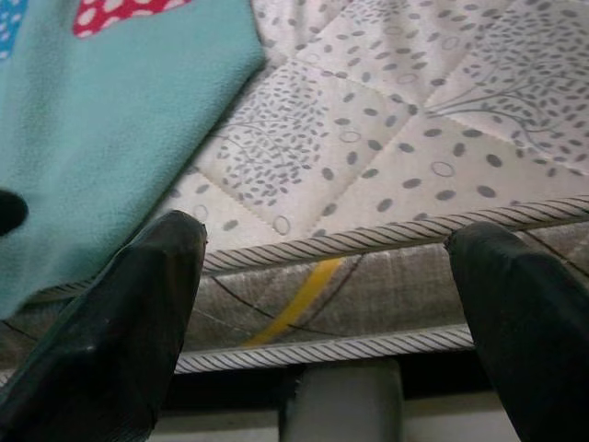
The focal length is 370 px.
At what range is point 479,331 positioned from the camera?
8.7 cm

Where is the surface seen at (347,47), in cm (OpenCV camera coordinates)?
(3.5, -11.1, 23.9)

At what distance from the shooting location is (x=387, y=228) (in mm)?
175

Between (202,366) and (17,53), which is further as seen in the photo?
(17,53)

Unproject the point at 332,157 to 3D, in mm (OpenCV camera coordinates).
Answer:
(21, -33, 203)

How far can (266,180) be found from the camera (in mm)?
208

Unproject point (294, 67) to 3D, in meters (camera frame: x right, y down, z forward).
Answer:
(0.000, -0.099, 0.244)

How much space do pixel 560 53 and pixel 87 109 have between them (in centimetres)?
29.4

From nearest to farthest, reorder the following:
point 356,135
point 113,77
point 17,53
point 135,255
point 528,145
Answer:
point 135,255
point 528,145
point 356,135
point 113,77
point 17,53

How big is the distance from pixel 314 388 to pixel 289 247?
0.086 meters

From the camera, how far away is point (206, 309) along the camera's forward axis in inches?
7.81

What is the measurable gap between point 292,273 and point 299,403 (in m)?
0.078

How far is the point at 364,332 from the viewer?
0.206 m

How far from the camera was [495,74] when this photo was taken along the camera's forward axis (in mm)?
199

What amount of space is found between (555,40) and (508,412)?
0.683 feet

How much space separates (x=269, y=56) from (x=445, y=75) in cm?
11.7

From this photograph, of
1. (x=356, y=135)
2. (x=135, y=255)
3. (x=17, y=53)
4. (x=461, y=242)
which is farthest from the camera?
(x=17, y=53)

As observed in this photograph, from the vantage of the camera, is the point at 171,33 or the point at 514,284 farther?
the point at 171,33

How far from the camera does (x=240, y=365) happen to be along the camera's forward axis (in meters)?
0.222

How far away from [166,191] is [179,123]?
0.145 ft

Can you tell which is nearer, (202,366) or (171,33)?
(202,366)

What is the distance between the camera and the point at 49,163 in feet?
0.794

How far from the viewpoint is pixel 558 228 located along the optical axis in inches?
6.26
